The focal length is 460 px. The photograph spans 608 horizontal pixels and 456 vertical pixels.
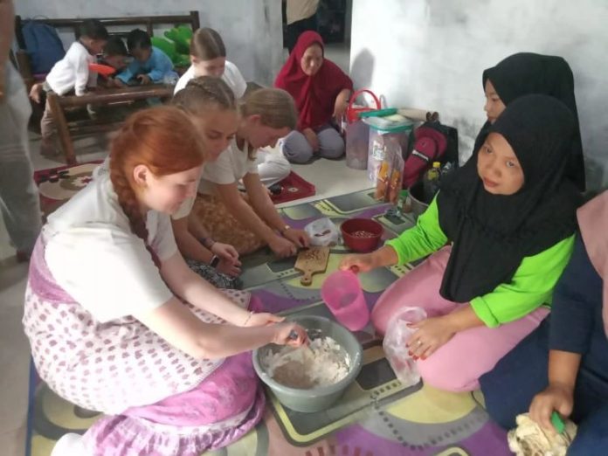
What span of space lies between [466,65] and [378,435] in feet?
5.56

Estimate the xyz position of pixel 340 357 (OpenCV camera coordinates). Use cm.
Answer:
(10, 34, 121)

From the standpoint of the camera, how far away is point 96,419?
1.13m

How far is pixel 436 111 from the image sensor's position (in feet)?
7.70

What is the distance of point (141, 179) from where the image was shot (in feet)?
2.77

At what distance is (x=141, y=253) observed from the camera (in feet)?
2.77

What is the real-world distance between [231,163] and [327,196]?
32.0 inches

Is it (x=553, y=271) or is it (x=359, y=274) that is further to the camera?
(x=359, y=274)

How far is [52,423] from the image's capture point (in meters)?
1.13

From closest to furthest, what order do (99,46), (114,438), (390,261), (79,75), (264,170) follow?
(114,438) → (390,261) → (264,170) → (79,75) → (99,46)

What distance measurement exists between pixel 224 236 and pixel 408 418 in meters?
0.91

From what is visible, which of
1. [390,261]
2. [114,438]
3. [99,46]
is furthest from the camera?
[99,46]

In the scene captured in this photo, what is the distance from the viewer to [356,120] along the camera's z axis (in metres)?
2.59

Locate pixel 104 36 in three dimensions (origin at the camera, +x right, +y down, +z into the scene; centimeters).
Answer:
(-140, -134, 323)

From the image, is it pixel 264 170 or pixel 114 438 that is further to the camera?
pixel 264 170

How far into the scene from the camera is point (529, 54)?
5.15ft

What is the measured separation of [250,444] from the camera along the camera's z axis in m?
1.08

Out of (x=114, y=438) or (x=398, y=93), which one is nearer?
(x=114, y=438)

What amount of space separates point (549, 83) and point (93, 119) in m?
2.83

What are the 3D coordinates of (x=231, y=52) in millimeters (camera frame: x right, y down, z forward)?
(-651, -1583, 4172)

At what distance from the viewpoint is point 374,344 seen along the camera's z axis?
138 centimetres

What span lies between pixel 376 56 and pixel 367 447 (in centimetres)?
224

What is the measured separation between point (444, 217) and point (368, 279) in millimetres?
468
